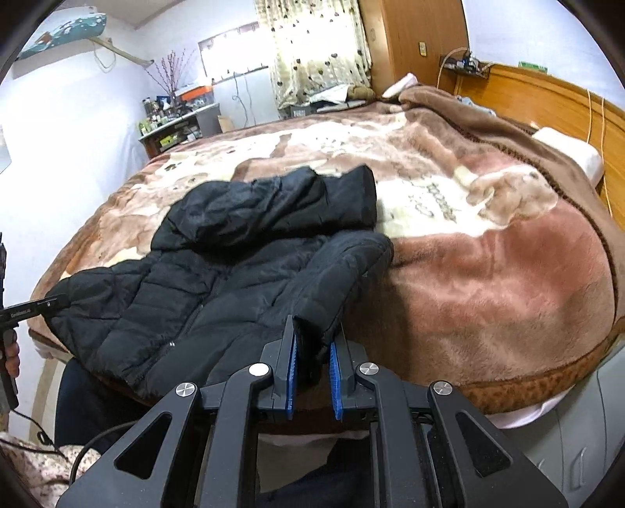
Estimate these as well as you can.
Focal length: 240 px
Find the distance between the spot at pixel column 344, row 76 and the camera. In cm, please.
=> 158.8 centimeters.
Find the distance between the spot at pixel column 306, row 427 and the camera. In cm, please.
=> 21.4 centimeters.
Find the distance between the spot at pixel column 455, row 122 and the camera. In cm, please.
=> 58.0 centimeters.
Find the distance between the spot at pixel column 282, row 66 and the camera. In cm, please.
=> 149.4 centimeters.
